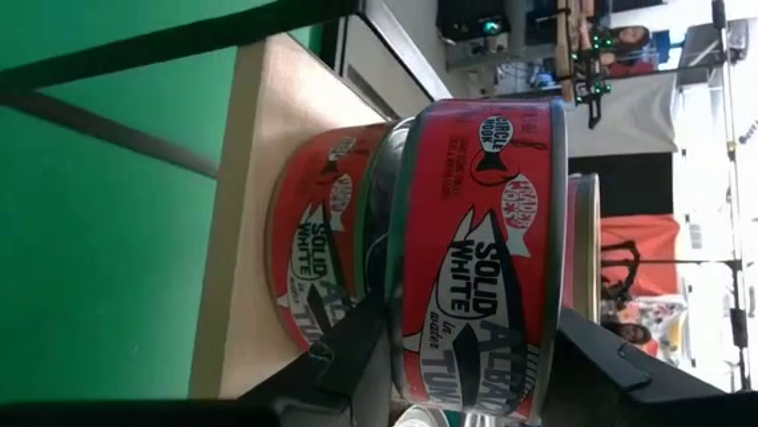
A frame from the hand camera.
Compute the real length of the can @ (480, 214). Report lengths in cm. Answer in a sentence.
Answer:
The object referred to as the can @ (480, 214) is roughly 6.8 centimeters long.
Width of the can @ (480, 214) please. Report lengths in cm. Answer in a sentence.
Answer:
For the can @ (480, 214), the width is 3.3 centimeters.
